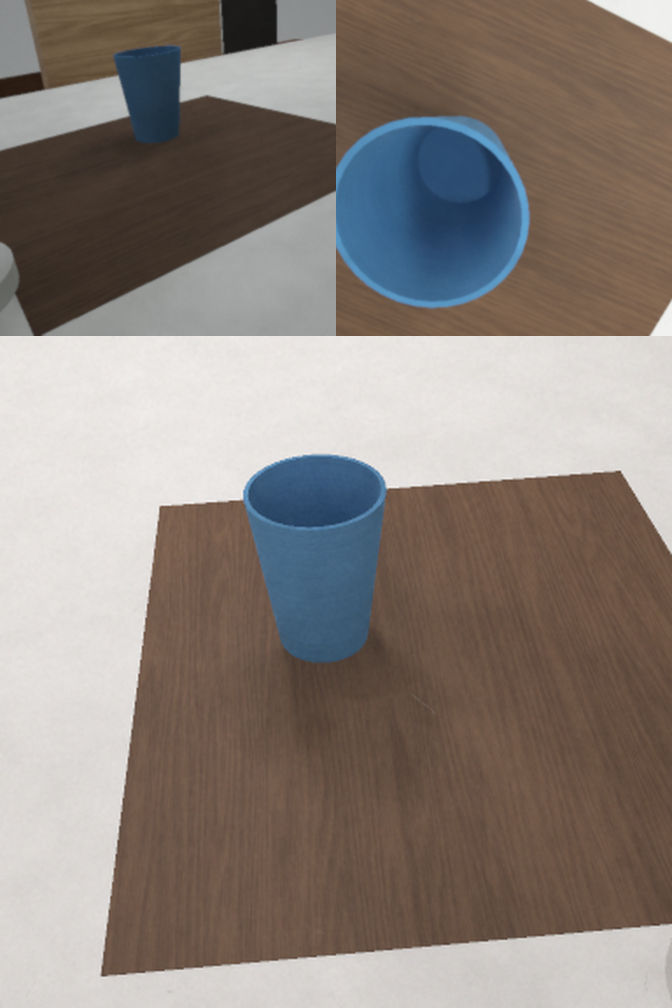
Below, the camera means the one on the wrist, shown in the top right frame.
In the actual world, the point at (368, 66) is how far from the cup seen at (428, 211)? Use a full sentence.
The actual distance between the point at (368, 66) and the cup seen at (428, 211) is close to 9.7 centimeters.
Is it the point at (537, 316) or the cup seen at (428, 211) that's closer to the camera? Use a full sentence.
Comparing how far the point at (537, 316) and the cup seen at (428, 211) are from the camera, the nearer is the cup seen at (428, 211).
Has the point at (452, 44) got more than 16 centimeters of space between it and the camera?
yes
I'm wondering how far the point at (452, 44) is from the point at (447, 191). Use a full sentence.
Taking depth into account, the point at (447, 191) and the point at (452, 44) are 9.3 centimeters apart.
